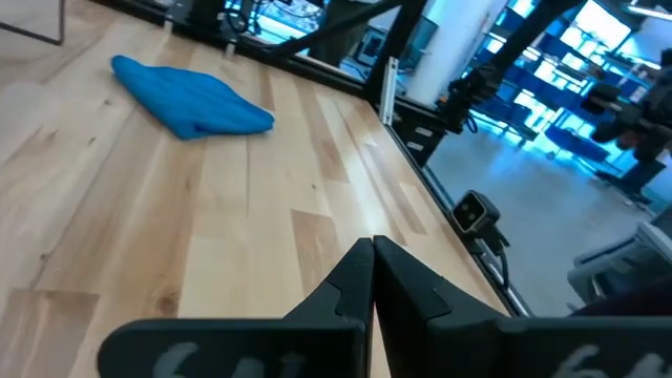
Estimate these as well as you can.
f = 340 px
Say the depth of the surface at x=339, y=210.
38.3 cm
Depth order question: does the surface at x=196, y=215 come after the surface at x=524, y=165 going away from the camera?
No
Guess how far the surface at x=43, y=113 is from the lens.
30.2 cm
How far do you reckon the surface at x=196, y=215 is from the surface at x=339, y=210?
15.5 cm
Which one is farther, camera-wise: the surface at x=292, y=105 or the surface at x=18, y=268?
The surface at x=292, y=105
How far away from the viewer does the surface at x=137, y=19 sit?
58.0 cm
